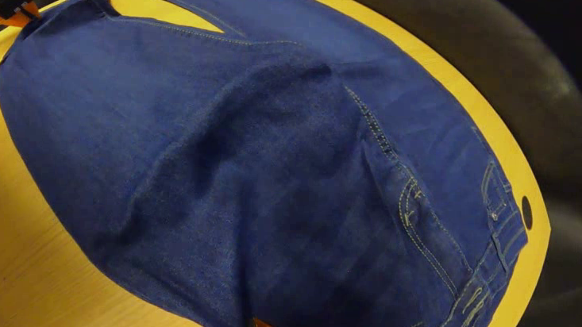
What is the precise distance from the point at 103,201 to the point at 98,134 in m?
0.053

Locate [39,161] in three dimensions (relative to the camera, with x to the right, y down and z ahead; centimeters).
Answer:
(-16.8, -1.5, 11.2)

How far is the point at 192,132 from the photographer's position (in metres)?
0.137

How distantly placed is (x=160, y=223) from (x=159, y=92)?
0.100 m

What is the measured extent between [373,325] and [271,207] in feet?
0.338

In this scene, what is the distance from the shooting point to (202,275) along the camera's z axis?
11.2 cm

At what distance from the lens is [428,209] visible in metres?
0.161

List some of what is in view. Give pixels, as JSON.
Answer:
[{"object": "waist", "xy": [487, 259]}]

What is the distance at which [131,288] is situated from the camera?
0.329 ft

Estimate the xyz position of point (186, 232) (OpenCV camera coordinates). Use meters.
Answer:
(-0.055, 0.040, 0.120)

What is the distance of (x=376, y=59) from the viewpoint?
0.222 m

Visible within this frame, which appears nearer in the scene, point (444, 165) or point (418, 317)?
point (418, 317)

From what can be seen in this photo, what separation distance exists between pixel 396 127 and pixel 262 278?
0.157m

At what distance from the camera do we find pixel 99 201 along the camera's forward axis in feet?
0.371

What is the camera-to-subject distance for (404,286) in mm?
134

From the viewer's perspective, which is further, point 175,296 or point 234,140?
point 234,140

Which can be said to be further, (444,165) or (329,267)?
(444,165)

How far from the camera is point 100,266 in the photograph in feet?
0.328
